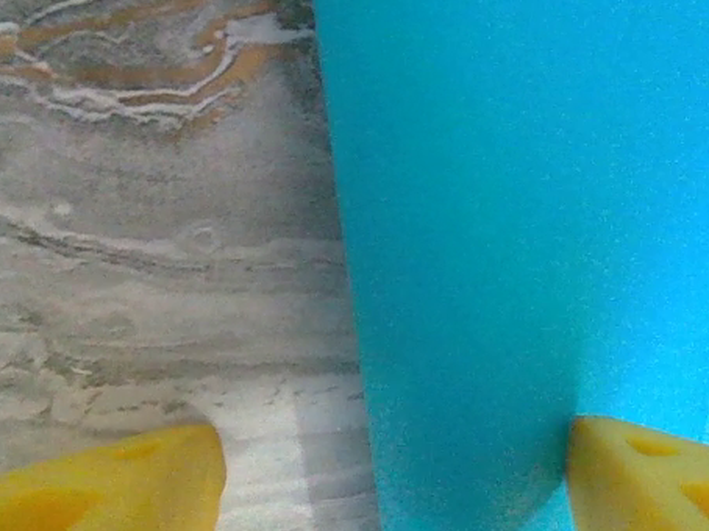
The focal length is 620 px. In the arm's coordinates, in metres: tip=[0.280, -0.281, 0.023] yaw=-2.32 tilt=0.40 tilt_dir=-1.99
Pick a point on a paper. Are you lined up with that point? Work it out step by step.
Paper: at (559, 160)
Spot straight below the gripper: (376, 434)
Gap right in the picture: about 0.023 m
Gap up in the picture: about 0.044 m
Picture right, in the arm's axes = (cos(yaw), sin(yaw)) = (cos(-2.32), sin(-2.32)) = (-0.681, -0.732)
Picture up, in the arm's axes = (-sin(yaw), cos(yaw)) = (0.732, -0.681)
Move = gap right * picture right + gap up * picture up = 0.023 * (-0.681, -0.732) + 0.044 * (0.732, -0.681) = (0.017, -0.047) m
Goal = tip + move = (0.280, -0.281) + (0.017, -0.047) = (0.297, -0.328) m
Length of the move = sqrt(0.017^2 + (-0.047)^2) = 0.050 m
Lined up (within 0.02 m)? 0.050 >= 0.02, so no
